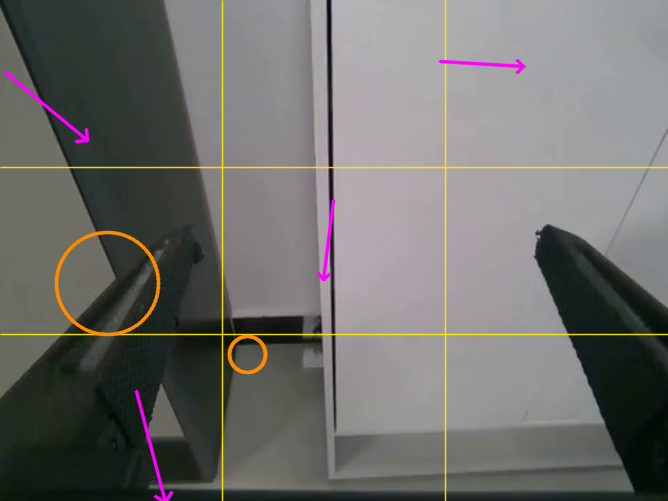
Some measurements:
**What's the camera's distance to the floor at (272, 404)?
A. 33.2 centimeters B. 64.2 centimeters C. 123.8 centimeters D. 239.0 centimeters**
B

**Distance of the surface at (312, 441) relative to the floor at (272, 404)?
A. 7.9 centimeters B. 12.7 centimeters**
A

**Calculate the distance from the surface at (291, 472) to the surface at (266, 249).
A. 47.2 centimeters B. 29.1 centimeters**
B

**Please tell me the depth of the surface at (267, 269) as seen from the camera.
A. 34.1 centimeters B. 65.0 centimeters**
B

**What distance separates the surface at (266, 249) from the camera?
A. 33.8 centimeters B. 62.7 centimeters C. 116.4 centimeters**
B

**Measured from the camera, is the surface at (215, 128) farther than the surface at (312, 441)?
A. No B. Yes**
A

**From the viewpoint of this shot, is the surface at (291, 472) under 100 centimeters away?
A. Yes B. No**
A

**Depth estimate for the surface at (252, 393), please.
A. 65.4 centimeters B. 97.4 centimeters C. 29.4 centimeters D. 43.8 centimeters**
A

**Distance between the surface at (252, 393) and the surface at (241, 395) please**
1.6 centimeters

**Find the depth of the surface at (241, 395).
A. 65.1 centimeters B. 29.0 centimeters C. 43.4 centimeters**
A

